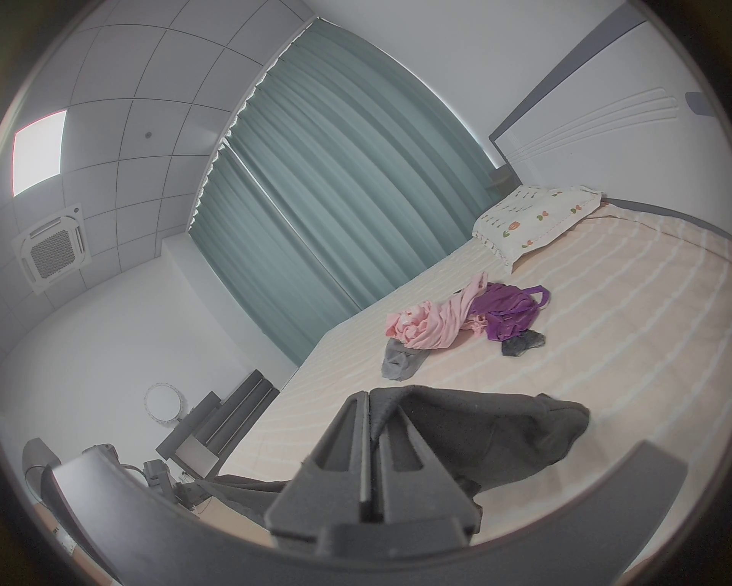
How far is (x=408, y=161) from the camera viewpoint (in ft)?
4.37

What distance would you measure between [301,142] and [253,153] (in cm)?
61.3

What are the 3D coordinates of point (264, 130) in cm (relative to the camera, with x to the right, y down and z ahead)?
(-100.7, -162.4, 147.6)

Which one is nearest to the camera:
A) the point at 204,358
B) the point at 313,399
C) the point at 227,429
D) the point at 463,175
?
the point at 313,399

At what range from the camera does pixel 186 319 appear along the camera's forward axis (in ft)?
7.26

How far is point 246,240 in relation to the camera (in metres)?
2.11

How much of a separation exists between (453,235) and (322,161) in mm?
1271

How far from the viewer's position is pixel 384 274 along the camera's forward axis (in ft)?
5.87

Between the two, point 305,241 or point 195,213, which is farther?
point 195,213

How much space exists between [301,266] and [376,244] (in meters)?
0.84

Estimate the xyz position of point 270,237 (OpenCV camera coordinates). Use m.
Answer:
(-1.040, -0.614, 1.980)

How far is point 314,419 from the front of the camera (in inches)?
26.20

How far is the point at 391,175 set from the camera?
1409 mm

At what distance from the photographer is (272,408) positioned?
1070 millimetres

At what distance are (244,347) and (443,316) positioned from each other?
276.1cm

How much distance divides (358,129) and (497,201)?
4.066 ft

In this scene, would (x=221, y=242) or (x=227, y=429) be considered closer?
(x=227, y=429)

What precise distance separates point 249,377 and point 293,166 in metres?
2.56

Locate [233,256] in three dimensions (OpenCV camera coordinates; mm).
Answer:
(-1748, -484, 2293)

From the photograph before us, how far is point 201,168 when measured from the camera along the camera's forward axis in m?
1.74

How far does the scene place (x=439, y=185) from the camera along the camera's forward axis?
4.441 feet

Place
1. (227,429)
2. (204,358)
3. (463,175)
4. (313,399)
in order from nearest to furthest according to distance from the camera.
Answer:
(313,399) < (463,175) < (227,429) < (204,358)

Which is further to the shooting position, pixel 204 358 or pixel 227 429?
pixel 204 358
